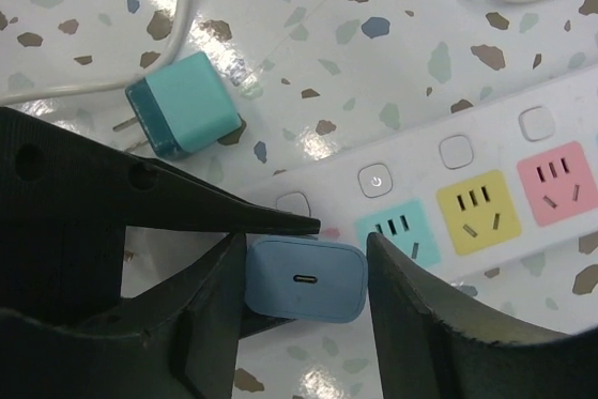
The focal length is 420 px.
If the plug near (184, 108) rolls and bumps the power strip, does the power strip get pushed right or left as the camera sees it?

right

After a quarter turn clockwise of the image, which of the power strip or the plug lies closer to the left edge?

the power strip

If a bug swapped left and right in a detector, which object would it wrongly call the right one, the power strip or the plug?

the plug

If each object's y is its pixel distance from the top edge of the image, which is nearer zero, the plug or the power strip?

the plug

